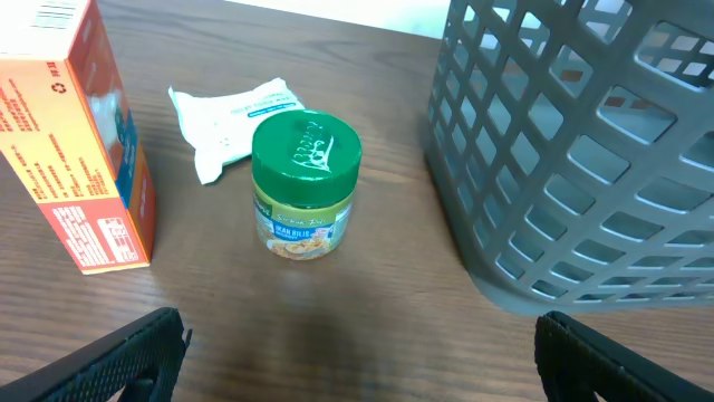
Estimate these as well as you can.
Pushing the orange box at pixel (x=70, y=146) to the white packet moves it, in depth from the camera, farther
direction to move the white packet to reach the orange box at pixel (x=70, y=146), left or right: left
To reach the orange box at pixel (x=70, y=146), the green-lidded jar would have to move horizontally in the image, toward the left.
